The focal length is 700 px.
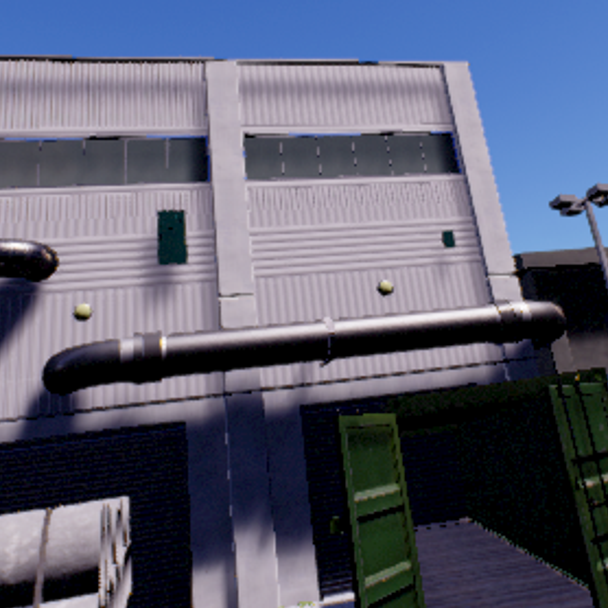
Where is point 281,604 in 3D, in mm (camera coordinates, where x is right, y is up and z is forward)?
(-441, -6748, 18453)

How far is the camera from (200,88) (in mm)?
20968

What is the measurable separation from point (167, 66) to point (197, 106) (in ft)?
5.37

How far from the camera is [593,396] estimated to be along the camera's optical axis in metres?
6.30

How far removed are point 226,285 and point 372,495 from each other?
554 inches

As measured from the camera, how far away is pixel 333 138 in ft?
70.7

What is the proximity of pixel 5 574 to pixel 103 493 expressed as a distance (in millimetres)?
11826

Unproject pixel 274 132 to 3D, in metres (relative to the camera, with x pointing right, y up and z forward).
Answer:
(-0.90, 5.39, 21.09)

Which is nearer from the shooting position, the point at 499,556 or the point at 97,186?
the point at 499,556

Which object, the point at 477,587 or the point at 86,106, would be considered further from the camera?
the point at 86,106

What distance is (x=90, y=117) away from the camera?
66.1 feet

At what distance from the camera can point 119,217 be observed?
19696 millimetres

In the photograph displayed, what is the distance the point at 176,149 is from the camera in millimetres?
20551

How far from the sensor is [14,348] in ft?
60.9

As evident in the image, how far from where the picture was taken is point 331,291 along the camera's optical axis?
20320mm

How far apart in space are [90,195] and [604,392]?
16.3 m

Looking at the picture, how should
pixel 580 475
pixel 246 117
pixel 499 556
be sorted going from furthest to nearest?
pixel 246 117 > pixel 499 556 > pixel 580 475

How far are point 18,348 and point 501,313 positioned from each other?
1253 cm

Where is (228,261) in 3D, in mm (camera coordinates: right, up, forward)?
(-2047, 1354, 19762)

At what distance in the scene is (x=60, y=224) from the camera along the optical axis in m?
19.4

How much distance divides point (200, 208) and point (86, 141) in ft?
12.6

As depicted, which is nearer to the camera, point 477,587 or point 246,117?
point 477,587

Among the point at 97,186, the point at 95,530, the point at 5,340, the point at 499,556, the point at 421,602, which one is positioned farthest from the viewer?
the point at 97,186
